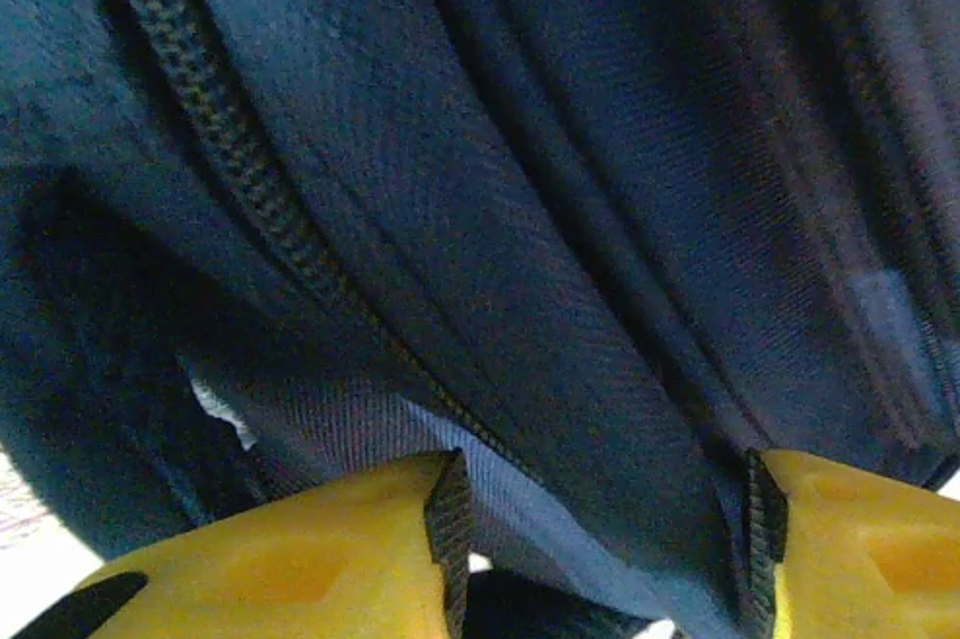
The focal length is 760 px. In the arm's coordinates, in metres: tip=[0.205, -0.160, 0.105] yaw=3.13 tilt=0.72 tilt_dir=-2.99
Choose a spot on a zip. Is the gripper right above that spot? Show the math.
Zip: at (179, 72)
Where the gripper would land: (608, 485)
Offset right in the image ≈ -0.036 m
Offset up in the image ≈ 0.055 m
Image right, in the arm's axes = (cos(yaw), sin(yaw)) = (cos(3.13), sin(3.13)) = (-1.000, 0.012)
Image up, in the arm's axes = (-sin(yaw), cos(yaw)) = (-0.012, -1.000)
Move = offset right × image right + offset up × image up = -0.036 × (-1.000, 0.012) + 0.055 × (-0.012, -1.000) = (0.035, -0.055) m
Target = tip + move = (0.205, -0.160) + (0.035, -0.055) = (0.240, -0.215) m
Distance to move = √(0.035² + (-0.055)²) = 0.065 m
Lined up (within 0.02 m)? 0.065 ≥ 0.02, so no
